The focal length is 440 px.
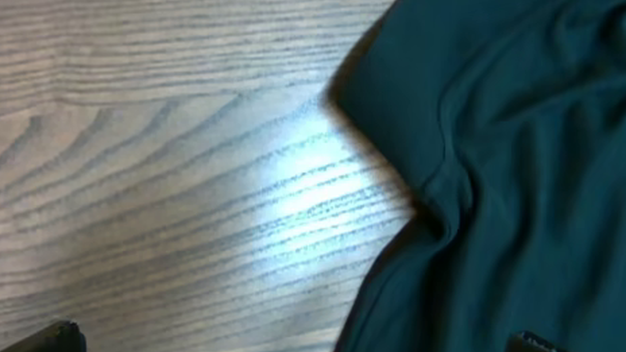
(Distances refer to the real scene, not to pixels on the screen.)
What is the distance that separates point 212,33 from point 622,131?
22.2 centimetres

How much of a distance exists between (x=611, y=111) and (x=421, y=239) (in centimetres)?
12.9

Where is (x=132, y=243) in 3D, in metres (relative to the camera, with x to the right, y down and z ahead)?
(-0.083, 0.031, 0.198)

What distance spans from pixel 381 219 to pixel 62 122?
0.158 m

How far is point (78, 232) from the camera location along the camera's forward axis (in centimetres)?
19.5

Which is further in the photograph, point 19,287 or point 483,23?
point 483,23

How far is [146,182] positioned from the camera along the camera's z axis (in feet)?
0.662

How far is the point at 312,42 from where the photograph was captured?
22.2 cm

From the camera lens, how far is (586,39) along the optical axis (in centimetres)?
24.6

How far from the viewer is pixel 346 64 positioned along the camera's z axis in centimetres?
22.3

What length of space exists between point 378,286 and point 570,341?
0.106m

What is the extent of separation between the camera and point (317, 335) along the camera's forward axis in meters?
0.207

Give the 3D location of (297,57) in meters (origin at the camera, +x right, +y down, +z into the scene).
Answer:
(-0.008, -0.059, 0.220)

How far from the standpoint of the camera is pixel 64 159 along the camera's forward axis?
0.646ft

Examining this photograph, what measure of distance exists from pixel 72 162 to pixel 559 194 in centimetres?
24.4

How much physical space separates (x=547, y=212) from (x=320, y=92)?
134mm

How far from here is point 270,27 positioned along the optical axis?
219 mm

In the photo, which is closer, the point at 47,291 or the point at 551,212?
the point at 47,291

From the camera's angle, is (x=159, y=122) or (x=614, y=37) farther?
(x=614, y=37)

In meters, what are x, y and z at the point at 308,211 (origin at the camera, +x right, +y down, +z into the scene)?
(-0.003, 0.017, 0.213)

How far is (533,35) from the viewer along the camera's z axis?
0.242 metres
